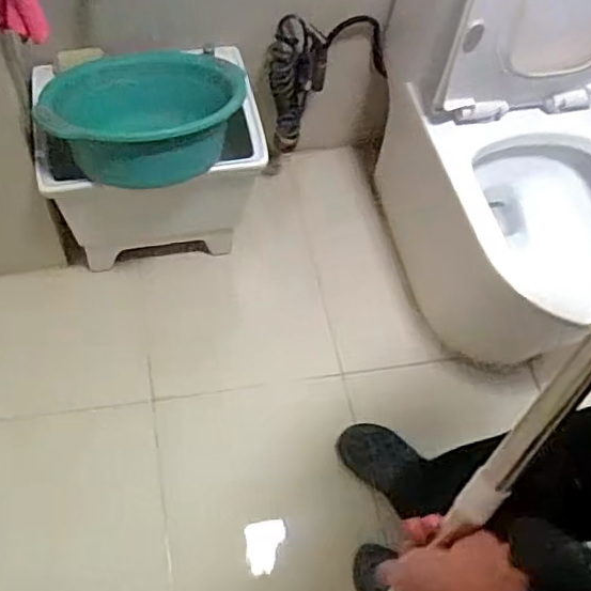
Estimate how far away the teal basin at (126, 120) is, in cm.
106.9
